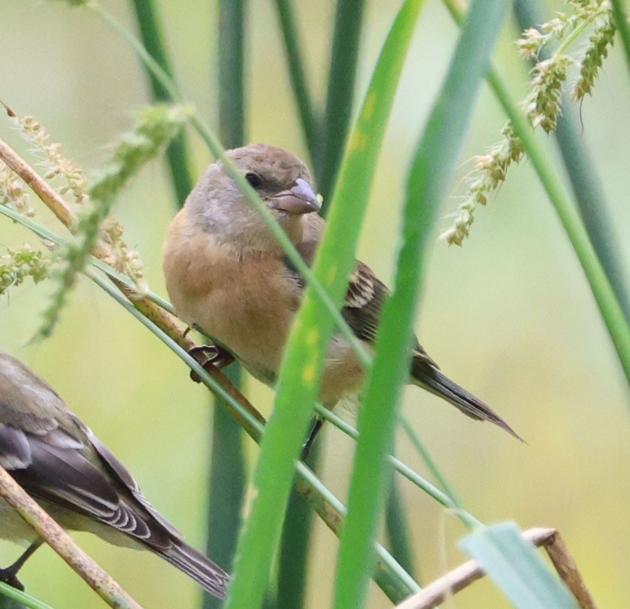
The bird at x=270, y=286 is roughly 0.049 metres across.
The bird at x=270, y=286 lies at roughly 0.381 metres from the camera.
